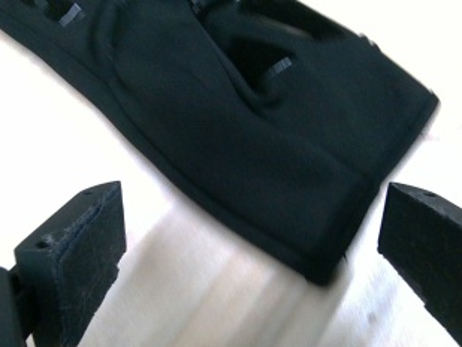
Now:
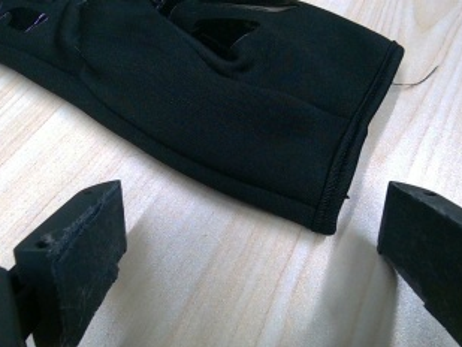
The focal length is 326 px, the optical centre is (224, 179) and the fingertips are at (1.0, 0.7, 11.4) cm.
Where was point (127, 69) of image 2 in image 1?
[156, 89]
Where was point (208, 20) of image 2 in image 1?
[244, 41]
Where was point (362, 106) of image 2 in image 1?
[380, 163]
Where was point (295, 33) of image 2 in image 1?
[330, 72]
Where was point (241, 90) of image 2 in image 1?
[263, 129]
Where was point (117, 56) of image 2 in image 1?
[148, 71]
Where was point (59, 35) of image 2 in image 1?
[93, 36]
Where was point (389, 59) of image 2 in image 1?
[420, 112]
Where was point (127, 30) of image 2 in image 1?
[163, 44]
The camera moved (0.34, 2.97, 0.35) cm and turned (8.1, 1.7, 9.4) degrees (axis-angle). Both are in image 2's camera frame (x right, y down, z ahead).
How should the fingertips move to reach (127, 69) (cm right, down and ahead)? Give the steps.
Match in image 1: (156, 89)
Lens distortion: small
Corrected for the turn = (156, 89) rotated by (-8.1, -1.7, -9.4) degrees = (138, 149)
Disparity in y = 149 - 69 = 80 px
Pixels from centre = 149 - 179 = -30 px
Depth = (focal length * move down - pixels from centre * move ahead) / disparity = (326 * 2.97 - (-30) * 0.35) / 80 = (968.22 - (-10.5)) / 80 = 978.72 / 80 = 12.2 cm
Right of the camera = (x - centre x) * depth / focal length = (127 - 224) * 12.2 / 326 = -3.6 cm
Down from the camera = (y - centre y) * depth / focal length = (69 - 179) * 12.2 / 326 = -4.1 cm
Offset = (right, down, depth) - fingertips = (-3.6, -4.1, 12.2) - (1.0, 0.7, 11.4) = (-4.6, -4.8, 0.8) cm
Between the fingers? no
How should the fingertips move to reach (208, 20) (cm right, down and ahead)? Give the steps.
Match in image 1: (244, 41)
Lens distortion: small
Corrected for the turn = (244, 41) rotated by (-8.1, -1.7, -9.4) degrees = (216, 92)
Disparity in y = 92 - 20 = 72 px
Pixels from centre = 92 - 179 = -87 px
Depth = (focal length * move down - pixels from centre * move ahead) / disparity = (326 * 2.97 - (-87) * 0.35) / 72 = (968.22 - (-30.45)) / 72 = 998.67 / 72 = 13.9 cm
Right of the camera = (x - centre x) * depth / focal length = (208 - 224) * 13.9 / 326 = -0.7 cm
Down from the camera = (y - centre y) * depth / focal length = (20 - 179) * 13.9 / 326 = -6.8 cm
Offset = (right, down, depth) - fingertips = (-0.7, -6.8, 13.9) - (1.0, 0.7, 11.4) = (-1.7, -7.5, 2.5) cm
Between the fingers? no
